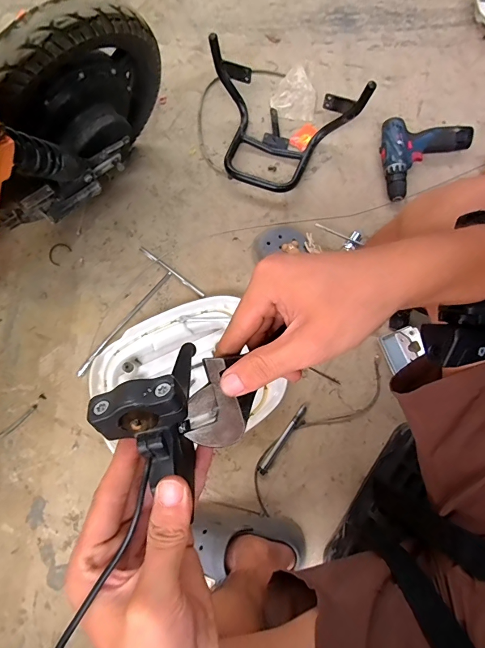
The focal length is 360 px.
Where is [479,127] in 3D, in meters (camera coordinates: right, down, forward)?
(0.561, -0.463, 0.844)

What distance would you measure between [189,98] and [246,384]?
0.882 m

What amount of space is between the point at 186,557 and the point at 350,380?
54.2 cm

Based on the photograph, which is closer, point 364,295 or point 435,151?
point 364,295

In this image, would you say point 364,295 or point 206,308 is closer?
point 364,295

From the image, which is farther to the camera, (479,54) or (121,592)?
(479,54)

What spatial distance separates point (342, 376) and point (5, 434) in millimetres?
675

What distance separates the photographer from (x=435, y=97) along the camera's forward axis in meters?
0.861

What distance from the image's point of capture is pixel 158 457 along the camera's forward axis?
0.685 feet

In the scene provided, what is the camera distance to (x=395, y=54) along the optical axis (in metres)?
0.899

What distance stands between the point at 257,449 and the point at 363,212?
54.8cm

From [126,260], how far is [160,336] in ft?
0.655

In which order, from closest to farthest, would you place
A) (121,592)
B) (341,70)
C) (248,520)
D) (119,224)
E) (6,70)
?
1. (121,592)
2. (6,70)
3. (248,520)
4. (119,224)
5. (341,70)

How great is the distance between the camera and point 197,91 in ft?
2.859

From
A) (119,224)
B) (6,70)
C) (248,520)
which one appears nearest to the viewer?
(6,70)

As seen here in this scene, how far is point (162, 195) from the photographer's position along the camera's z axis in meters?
0.811

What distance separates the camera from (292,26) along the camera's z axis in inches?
36.06

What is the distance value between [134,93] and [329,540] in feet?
3.029

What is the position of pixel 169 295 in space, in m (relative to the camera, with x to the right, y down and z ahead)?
(-0.154, -0.061, 0.756)

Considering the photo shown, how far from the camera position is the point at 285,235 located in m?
0.725

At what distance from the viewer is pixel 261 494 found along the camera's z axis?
66.2cm

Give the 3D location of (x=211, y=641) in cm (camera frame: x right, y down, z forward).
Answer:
(-1.8, 18.6, 20.9)

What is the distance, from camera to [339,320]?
0.202 metres
